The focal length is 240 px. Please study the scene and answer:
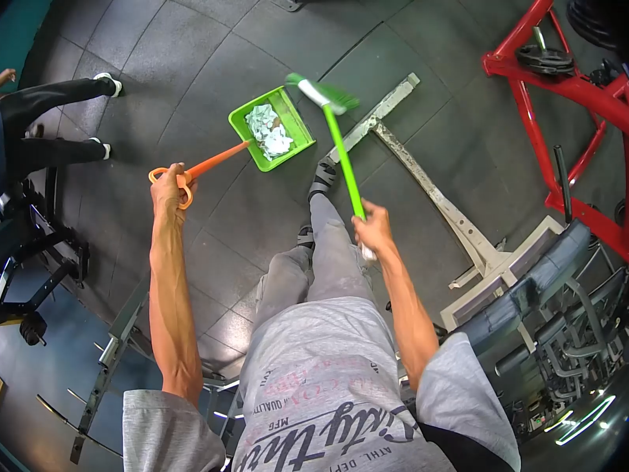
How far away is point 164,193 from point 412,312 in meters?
0.472

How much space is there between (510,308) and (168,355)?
2.548 feet

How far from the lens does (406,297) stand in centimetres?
41.3

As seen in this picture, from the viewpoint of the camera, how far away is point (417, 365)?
1.217 feet

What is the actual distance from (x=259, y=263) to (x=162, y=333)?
1.184m

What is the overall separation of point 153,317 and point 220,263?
3.987ft

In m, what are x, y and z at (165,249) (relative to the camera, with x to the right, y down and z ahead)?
(-0.232, 0.020, 0.327)

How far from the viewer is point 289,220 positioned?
133.0 centimetres

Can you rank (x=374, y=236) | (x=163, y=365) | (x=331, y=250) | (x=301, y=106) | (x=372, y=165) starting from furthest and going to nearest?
(x=372, y=165)
(x=301, y=106)
(x=331, y=250)
(x=374, y=236)
(x=163, y=365)

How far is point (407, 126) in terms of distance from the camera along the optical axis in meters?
1.063

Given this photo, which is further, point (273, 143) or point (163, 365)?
point (273, 143)

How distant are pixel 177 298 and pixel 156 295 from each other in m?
0.034

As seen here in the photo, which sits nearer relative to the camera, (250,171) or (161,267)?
(161,267)

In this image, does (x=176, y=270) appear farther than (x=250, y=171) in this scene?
No

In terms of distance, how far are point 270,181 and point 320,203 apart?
0.996ft

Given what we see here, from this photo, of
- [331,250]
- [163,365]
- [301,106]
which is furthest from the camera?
[301,106]

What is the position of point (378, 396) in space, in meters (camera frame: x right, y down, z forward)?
(0.079, 0.188, 0.234)

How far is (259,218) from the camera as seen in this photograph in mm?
1318

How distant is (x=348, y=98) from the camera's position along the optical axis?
95.1 cm

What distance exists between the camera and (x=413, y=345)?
0.384 meters

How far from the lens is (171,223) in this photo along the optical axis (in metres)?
0.340

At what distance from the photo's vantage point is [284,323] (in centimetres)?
46.5

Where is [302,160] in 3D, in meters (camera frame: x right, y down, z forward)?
(-0.055, -0.370, 1.147)
